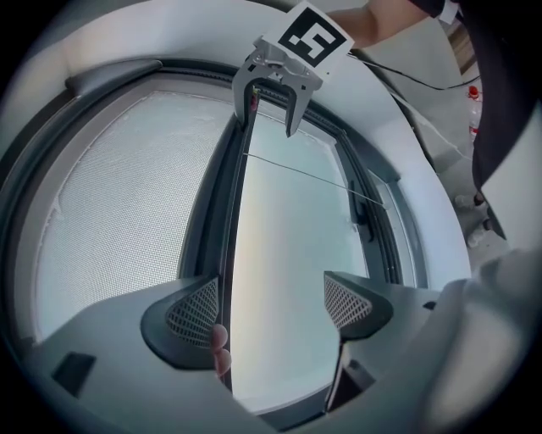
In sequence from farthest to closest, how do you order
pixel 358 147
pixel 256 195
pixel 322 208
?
pixel 358 147
pixel 322 208
pixel 256 195

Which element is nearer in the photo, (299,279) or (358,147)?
(299,279)

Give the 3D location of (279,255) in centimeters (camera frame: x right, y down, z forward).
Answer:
(1.2, 7.0, 21.3)

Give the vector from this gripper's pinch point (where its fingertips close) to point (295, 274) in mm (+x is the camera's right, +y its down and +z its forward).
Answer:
(35, 51, 101)

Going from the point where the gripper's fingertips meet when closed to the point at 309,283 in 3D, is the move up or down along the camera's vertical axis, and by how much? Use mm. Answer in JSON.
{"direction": "down", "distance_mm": 72}

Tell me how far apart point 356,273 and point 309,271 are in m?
0.153

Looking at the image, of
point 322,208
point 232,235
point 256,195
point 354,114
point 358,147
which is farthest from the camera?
point 358,147

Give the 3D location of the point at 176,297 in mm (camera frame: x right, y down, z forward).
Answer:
(-41, 36, 42)

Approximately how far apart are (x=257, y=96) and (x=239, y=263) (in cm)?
29.0

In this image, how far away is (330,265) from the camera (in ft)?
0.817

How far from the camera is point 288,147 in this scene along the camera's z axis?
359mm

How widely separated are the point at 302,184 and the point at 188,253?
0.957 ft

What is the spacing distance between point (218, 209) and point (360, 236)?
1.224ft

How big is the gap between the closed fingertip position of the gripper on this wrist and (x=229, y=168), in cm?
11.3

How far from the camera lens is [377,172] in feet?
2.232

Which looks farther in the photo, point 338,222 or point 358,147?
point 358,147

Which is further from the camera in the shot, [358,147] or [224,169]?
[358,147]

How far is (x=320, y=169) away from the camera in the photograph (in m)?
0.385

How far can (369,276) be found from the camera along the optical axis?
0.272 m

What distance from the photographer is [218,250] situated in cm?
9.5

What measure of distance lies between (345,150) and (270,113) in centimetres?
31.3

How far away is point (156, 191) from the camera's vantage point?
166 millimetres

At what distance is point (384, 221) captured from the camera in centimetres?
28.3

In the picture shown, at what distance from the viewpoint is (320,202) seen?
31.7cm

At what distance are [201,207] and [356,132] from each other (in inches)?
28.54

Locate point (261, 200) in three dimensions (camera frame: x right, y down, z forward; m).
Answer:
(-0.020, -0.028, 0.244)

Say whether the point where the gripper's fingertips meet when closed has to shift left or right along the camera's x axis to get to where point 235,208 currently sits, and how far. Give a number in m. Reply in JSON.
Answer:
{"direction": "left", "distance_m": 0.040}
